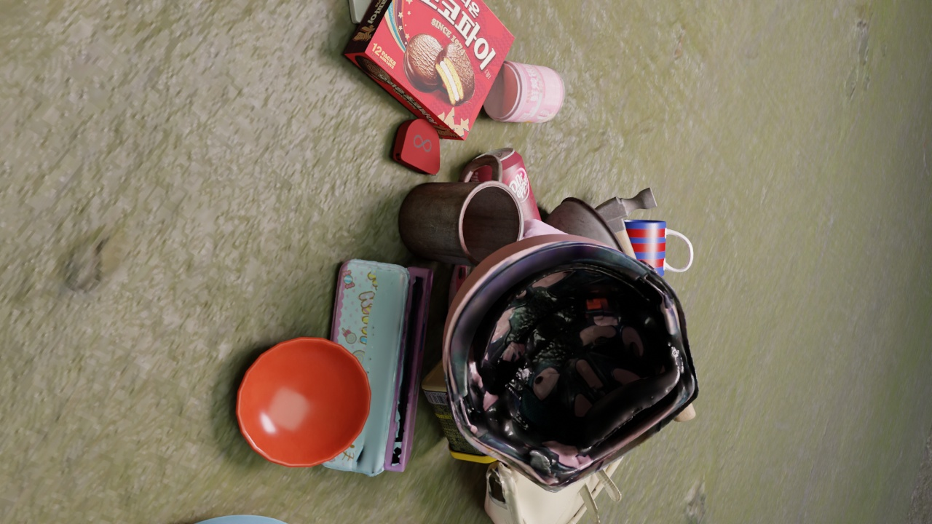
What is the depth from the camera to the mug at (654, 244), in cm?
93.8
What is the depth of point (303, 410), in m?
0.613
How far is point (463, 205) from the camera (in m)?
0.660
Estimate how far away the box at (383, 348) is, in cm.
69.6
